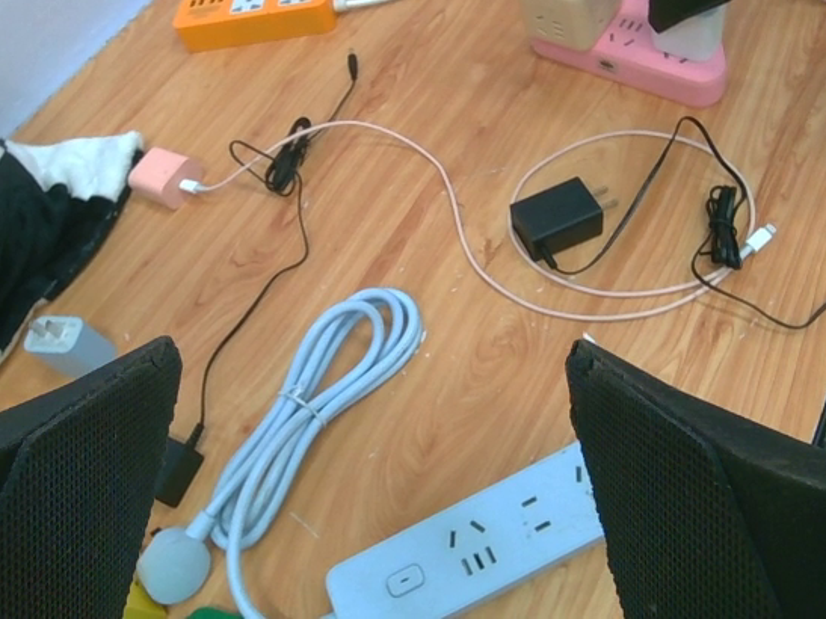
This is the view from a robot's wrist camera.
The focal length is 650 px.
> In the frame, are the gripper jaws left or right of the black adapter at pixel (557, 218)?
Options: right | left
left
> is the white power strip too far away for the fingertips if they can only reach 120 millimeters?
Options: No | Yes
Yes
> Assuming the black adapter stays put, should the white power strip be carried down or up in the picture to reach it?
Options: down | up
up
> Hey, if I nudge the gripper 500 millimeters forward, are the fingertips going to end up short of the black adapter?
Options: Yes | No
No
